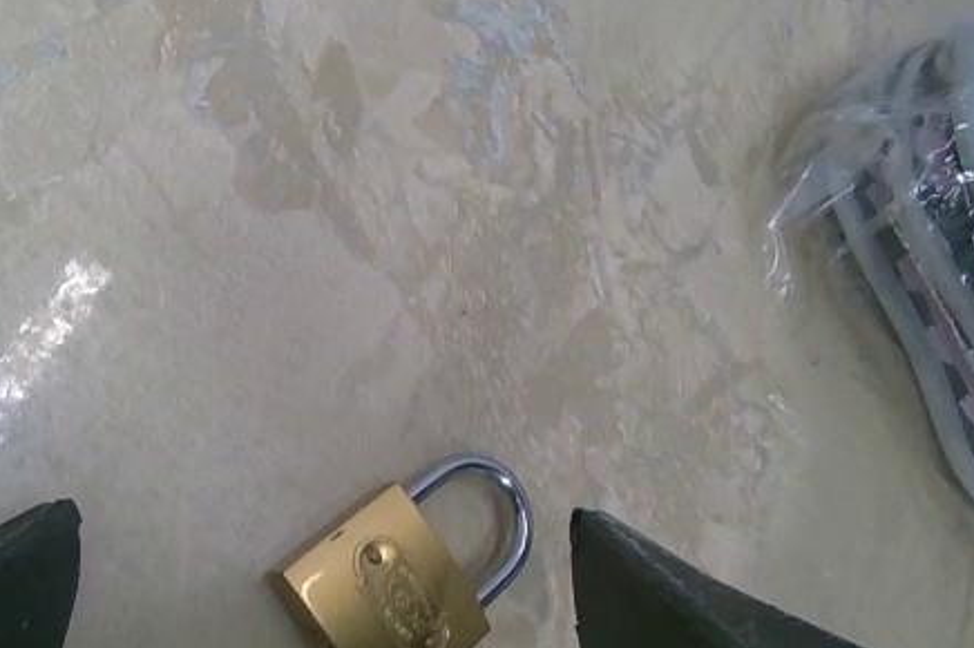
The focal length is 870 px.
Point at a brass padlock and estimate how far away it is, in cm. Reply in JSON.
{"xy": [383, 597], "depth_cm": 16.6}
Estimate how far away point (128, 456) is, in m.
0.161
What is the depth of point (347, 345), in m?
0.188
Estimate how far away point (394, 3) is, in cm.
21.4
